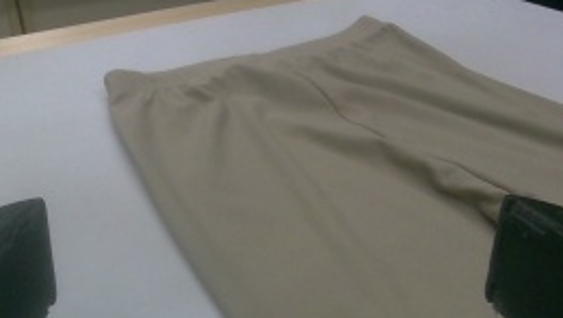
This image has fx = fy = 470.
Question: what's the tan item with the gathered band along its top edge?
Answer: It's a pair of trousers with what looks like an elastic waistband.

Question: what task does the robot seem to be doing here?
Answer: It looks like the gripper is being used to handle or fold a garment laid out flat.

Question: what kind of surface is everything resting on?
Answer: a flat white tabletop

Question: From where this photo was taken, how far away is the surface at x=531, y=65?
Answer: Roughly 43.8 cm.

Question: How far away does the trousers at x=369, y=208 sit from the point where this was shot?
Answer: Roughly 25.9 cm.

